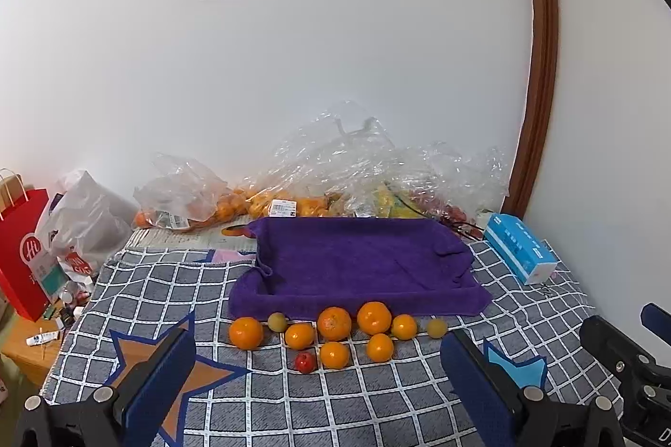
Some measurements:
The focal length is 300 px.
If the yellow-green fruit at column 437, row 328 had been mistakenly moved to exactly where the big orange at column 245, row 332 is, which way would it need to go back in the image, left or right?

Right.

Which side of the yellow-green fruit at column 437, row 328, right or left in the camera view, faces away from the big orange at column 245, row 332?

Right.

